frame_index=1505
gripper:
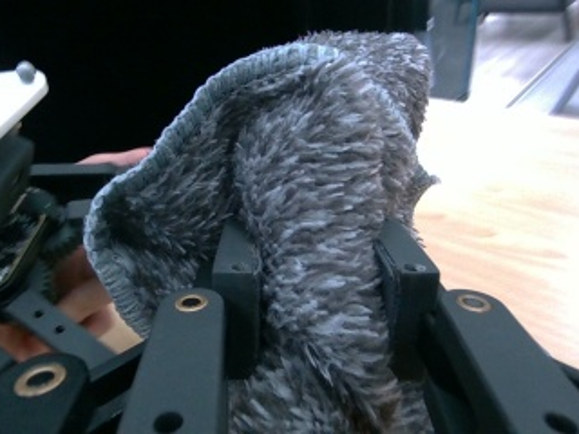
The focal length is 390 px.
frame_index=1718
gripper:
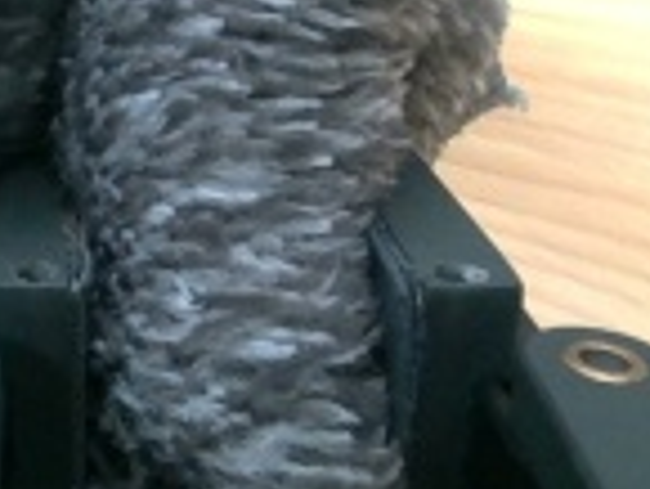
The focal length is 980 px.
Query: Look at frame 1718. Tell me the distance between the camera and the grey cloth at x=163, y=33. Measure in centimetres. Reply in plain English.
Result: It's 8.0 cm away.
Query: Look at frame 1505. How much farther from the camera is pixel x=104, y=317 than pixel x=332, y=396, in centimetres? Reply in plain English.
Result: Just about 13.6 cm.
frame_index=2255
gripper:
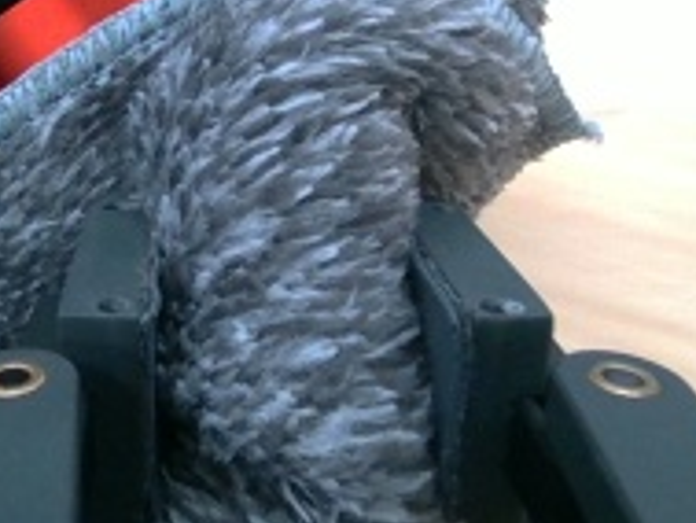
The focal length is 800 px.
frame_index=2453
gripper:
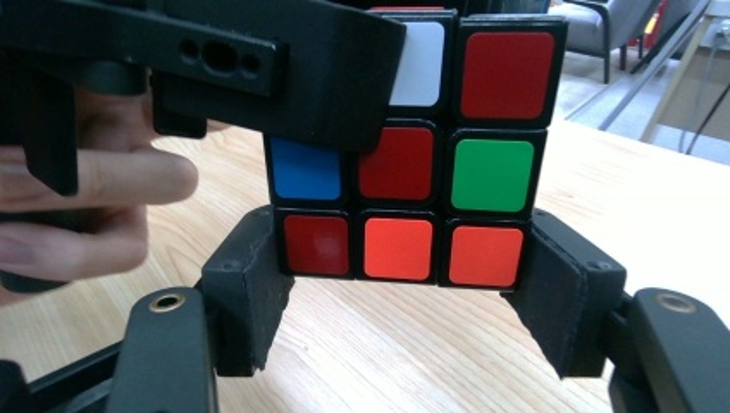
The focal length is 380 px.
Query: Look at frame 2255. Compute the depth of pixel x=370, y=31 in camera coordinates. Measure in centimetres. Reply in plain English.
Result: About 9.0 cm from the camera.
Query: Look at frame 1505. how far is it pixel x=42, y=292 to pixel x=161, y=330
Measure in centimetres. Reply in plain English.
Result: About 11.0 cm, straight-line.
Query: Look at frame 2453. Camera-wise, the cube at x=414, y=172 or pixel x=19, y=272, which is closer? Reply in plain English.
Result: That would be the cube at x=414, y=172.
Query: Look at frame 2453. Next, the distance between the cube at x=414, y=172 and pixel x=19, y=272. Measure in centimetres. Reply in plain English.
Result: Straight line: 12.4 cm.
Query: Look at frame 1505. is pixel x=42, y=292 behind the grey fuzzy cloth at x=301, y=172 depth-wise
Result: Yes.
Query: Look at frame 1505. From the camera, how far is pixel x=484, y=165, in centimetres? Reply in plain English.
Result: It's about 39.9 cm away.
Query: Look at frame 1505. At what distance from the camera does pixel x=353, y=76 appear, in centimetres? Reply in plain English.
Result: Roughly 8.1 cm from the viewpoint.
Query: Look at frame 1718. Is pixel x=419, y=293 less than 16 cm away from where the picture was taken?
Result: Yes.
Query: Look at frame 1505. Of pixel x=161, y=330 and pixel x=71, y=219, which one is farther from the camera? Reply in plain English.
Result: My answer is pixel x=71, y=219.
